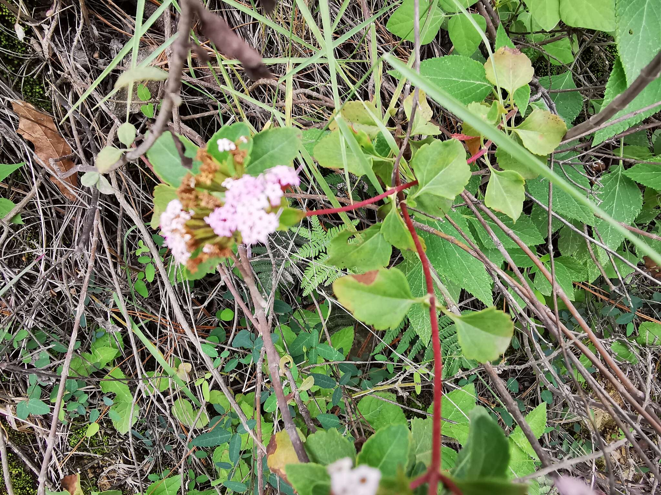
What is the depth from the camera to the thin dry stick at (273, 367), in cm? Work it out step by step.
Edge pixels: (239, 246), (304, 461)
Real span parallel to the image plane ≈ 9.7 cm
Span in the image = √((304 - 239)² + (461 - 246)²) = 225 px
Focal length ≈ 480 px
Depth = focal length · real span / span in the image = 480 · 9.7 / 225 = 20.7 cm
